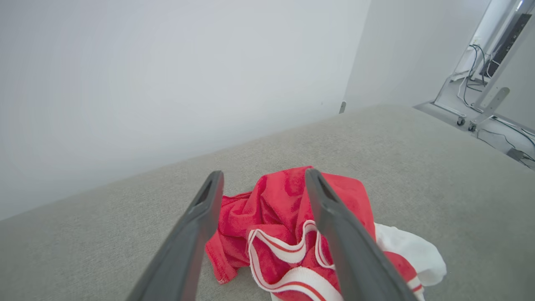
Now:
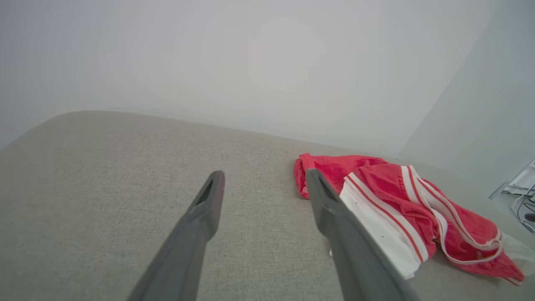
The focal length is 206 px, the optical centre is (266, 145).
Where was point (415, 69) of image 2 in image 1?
[349, 14]
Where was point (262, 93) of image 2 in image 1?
[186, 111]
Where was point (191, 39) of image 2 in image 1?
[59, 92]
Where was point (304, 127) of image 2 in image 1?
[252, 124]
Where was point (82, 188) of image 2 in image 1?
out of view
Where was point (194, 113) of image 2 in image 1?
[118, 166]
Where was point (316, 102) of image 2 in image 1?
[253, 95]
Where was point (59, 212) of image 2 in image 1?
out of view
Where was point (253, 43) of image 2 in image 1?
[142, 63]
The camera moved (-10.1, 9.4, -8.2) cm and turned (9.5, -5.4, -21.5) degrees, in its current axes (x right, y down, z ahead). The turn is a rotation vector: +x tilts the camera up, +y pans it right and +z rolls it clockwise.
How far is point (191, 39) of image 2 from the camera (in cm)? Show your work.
In image 1: (59, 92)
Lens distortion: too large to triangulate
Depth ≈ 46.4 cm
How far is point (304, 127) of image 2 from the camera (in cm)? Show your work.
In image 1: (252, 124)
Lens distortion: small
Corrected for the turn = (252, 124) rotated by (-9.5, 5.4, 21.5) degrees = (273, 157)
Parallax in x = 273 − 304 = -31 px
Pixels from centre = 273 − 266 = 7 px
Depth = (focal length × move right − pixels from centre × move ahead) ÷ parallax = (206 × (-10.1) − 7 × (-8.2)) ÷ (-31) = (-2080.6 − (-57.4)) ÷ (-31) = -2023.2 ÷ (-31) = 65.3 cm
